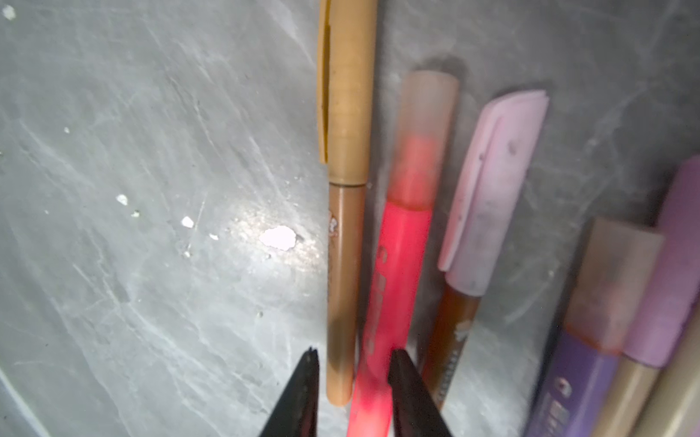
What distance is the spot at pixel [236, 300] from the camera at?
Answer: Around 11.7 cm
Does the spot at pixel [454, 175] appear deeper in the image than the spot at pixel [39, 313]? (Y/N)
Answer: N
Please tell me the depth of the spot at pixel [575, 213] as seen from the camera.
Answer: Around 9.1 cm
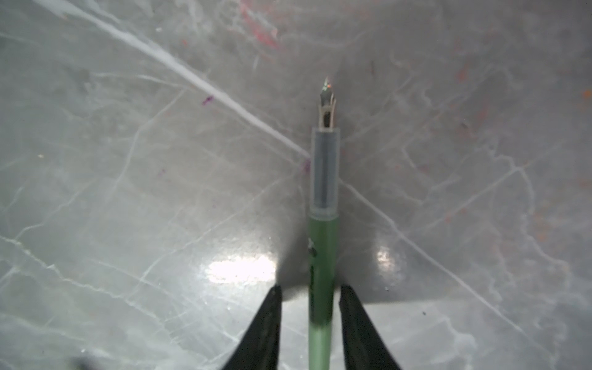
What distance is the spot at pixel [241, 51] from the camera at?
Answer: Around 7.5 cm
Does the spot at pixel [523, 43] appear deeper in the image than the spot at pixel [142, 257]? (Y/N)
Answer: N
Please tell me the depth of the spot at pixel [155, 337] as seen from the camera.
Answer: Around 10.9 cm
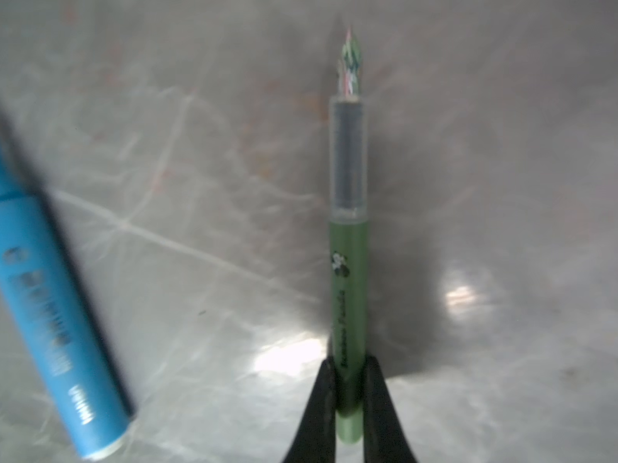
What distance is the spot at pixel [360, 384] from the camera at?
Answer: Around 8.9 cm
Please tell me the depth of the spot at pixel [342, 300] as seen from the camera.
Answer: Around 8.2 cm
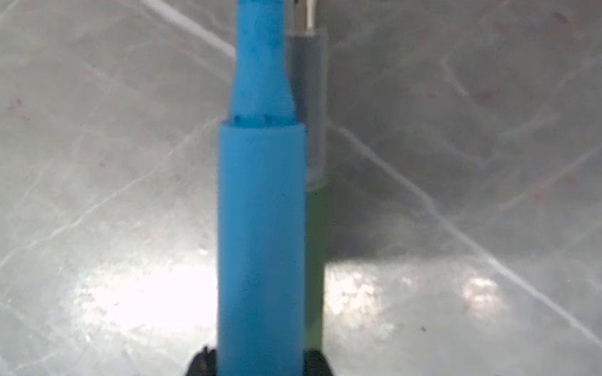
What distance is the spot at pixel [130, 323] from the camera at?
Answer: Around 13.0 cm
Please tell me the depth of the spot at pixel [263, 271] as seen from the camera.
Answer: Around 7.9 cm
